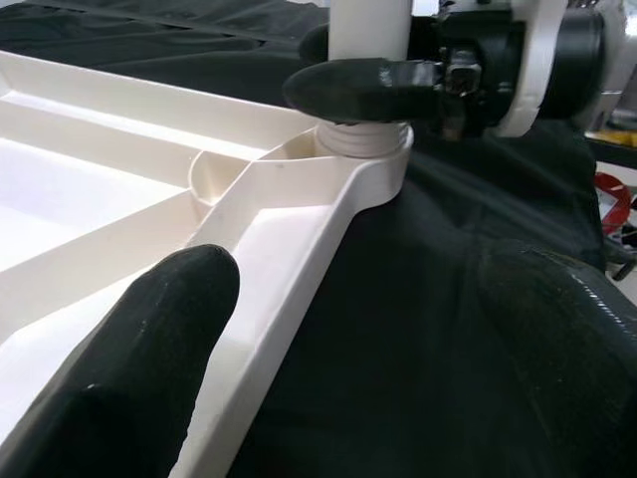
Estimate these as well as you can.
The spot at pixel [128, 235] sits 0.193 m from the camera.
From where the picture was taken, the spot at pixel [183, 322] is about 0.070 m away.
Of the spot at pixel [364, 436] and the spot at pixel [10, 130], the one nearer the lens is the spot at pixel [364, 436].
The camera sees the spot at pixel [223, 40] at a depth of 0.488 m.
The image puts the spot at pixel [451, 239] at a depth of 0.247 m.
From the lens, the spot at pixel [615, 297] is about 0.068 m away.
